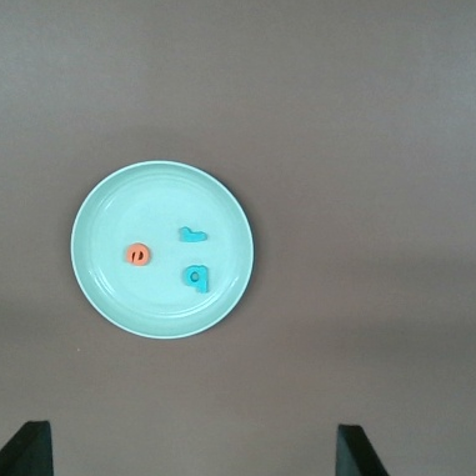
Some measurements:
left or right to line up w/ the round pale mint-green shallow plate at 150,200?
left
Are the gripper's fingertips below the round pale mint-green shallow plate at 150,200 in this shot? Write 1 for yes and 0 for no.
1
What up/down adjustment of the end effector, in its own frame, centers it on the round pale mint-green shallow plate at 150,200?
up 8.1 cm
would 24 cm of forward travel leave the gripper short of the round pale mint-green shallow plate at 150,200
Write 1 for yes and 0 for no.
1
